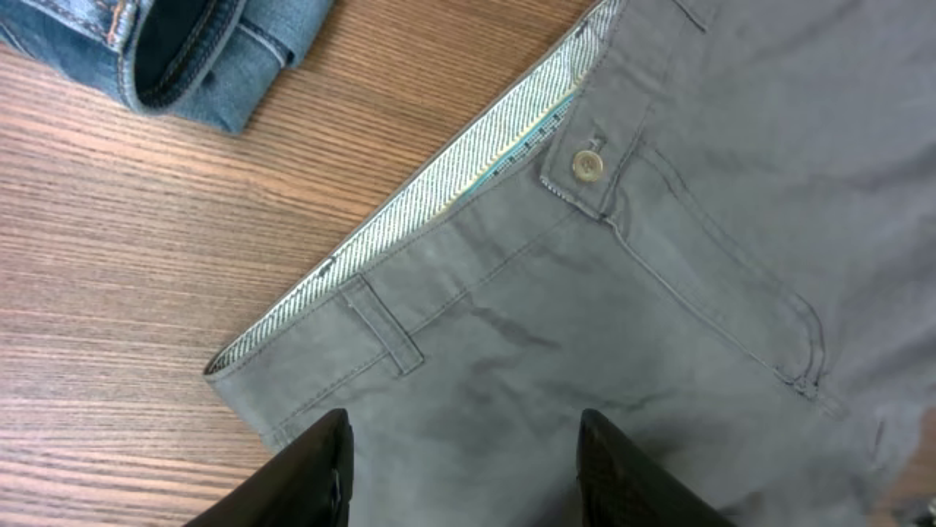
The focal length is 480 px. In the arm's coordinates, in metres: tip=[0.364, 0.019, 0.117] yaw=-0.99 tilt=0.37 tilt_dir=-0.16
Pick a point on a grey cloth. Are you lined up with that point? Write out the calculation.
Grey cloth: pixel (693, 294)
Going straight down, the gripper lands at: (394, 286)
Gap right in the image ≈ 0.163 m
Gap up in the image ≈ -0.012 m
Image right, in the arm's axes = (cos(yaw), sin(yaw)) = (cos(-0.99), sin(-0.99)) = (0.549, -0.836)
Image up, in the arm's axes = (-sin(yaw), cos(yaw)) = (0.836, 0.549)
Move = gap right · image right + gap up · image up = 0.163 · (0.549, -0.836) + (-0.012) · (0.836, 0.549) = (0.079, -0.143) m
Target = tip + move = (0.364, 0.019) + (0.079, -0.143) = (0.443, -0.124) m
Length of the move = √(0.079² + (-0.143)²) = 0.163 m
Lined up (within 0.02 m)? 0.163 ≥ 0.02, so no
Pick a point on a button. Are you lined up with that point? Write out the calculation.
Button: pixel (587, 161)
Going straight down, the gripper lands at: (394, 286)
Gap right in the image ≈ 0.093 m
Gap up in the image ≈ 0.058 m
Image right, in the arm's axes = (cos(yaw), sin(yaw)) = (cos(-0.99), sin(-0.99)) = (0.549, -0.836)
Image up, in the arm's axes = (-sin(yaw), cos(yaw)) = (0.836, 0.549)
Move = gap right · image right + gap up · image up = 0.093 · (0.549, -0.836) + 0.058 · (0.836, 0.549) = (0.100, -0.046) m
Target = tip + move = (0.364, 0.019) + (0.100, -0.046) = (0.464, -0.027) m
Length of the move = √(0.100² + (-0.046)²) = 0.110 m
Lined up (within 0.02 m)? 0.110 ≥ 0.02, so no
